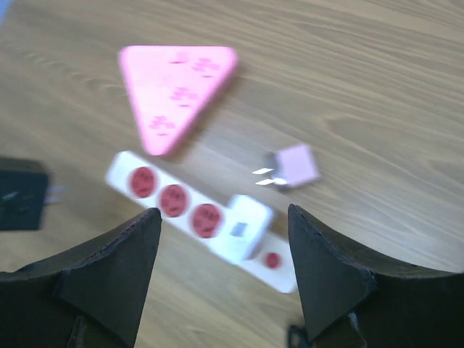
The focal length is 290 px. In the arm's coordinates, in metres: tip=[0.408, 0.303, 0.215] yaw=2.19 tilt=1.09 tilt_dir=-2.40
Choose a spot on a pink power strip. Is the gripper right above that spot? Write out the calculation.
Pink power strip: at (172, 81)
Going straight down, the gripper lands at: (265, 224)
Offset right in the picture ≈ -0.097 m
Offset up in the picture ≈ 0.161 m
Picture right, in the arm's axes = (cos(yaw), sin(yaw)) = (cos(2.19), sin(2.19)) = (-0.580, 0.814)
Picture up, in the arm's axes = (-sin(yaw), cos(yaw)) = (-0.814, -0.580)
Move = offset right × picture right + offset up × picture up = -0.097 × (-0.580, 0.814) + 0.161 × (-0.814, -0.580) = (-0.075, -0.172) m
New position = tip + move = (0.408, 0.303) + (-0.075, -0.172) = (0.333, 0.131) m
Length of the move = √((-0.075)² + (-0.172)²) = 0.188 m
Lined up (within 0.02 m)? 0.188 ≥ 0.02, so no
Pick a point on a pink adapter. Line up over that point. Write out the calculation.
Pink adapter: at (292, 168)
Going straight down, the gripper lands at: (265, 224)
Offset right in the picture ≈ 0.031 m
Offset up in the picture ≈ 0.055 m
Picture right, in the arm's axes = (cos(yaw), sin(yaw)) = (cos(2.19), sin(2.19)) = (-0.580, 0.814)
Picture up, in the arm's axes = (-sin(yaw), cos(yaw)) = (-0.814, -0.580)
Move = offset right × picture right + offset up × picture up = 0.031 × (-0.580, 0.814) + 0.055 × (-0.814, -0.580) = (-0.063, -0.007) m
New position = tip + move = (0.408, 0.303) + (-0.063, -0.007) = (0.345, 0.296) m
Length of the move = √((-0.063)² + (-0.007)²) = 0.063 m
Lined up before moving (within 0.02 m)? 0.063 ≥ 0.02, so no
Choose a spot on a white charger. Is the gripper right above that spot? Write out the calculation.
White charger: at (249, 217)
Going straight down, the gripper lands at: (265, 224)
Offset right in the picture ≈ -0.016 m
Offset up in the picture ≈ 0.007 m
Picture right, in the arm's axes = (cos(yaw), sin(yaw)) = (cos(2.19), sin(2.19)) = (-0.580, 0.814)
Picture up, in the arm's axes = (-sin(yaw), cos(yaw)) = (-0.814, -0.580)
Move = offset right × picture right + offset up × picture up = -0.016 × (-0.580, 0.814) + 0.007 × (-0.814, -0.580) = (0.004, -0.017) m
New position = tip + move = (0.408, 0.303) + (0.004, -0.017) = (0.412, 0.286) m
Length of the move = √(0.004² + (-0.017)²) = 0.017 m
Lined up (within 0.02 m)? 0.017 < 0.02, so yes
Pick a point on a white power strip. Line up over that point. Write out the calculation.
White power strip: at (189, 210)
Going straight down, the gripper lands at: (265, 224)
Offset right in the picture ≈ -0.084 m
Offset up in the picture ≈ 0.017 m
Picture right, in the arm's axes = (cos(yaw), sin(yaw)) = (cos(2.19), sin(2.19)) = (-0.580, 0.814)
Picture up, in the arm's axes = (-sin(yaw), cos(yaw)) = (-0.814, -0.580)
Move = offset right × picture right + offset up × picture up = -0.084 × (-0.580, 0.814) + 0.017 × (-0.814, -0.580) = (0.035, -0.078) m
New position = tip + move = (0.408, 0.303) + (0.035, -0.078) = (0.443, 0.225) m
Length of the move = √(0.035² + (-0.078)²) = 0.085 m
Lined up before moving (within 0.02 m)? 0.085 ≥ 0.02, so no
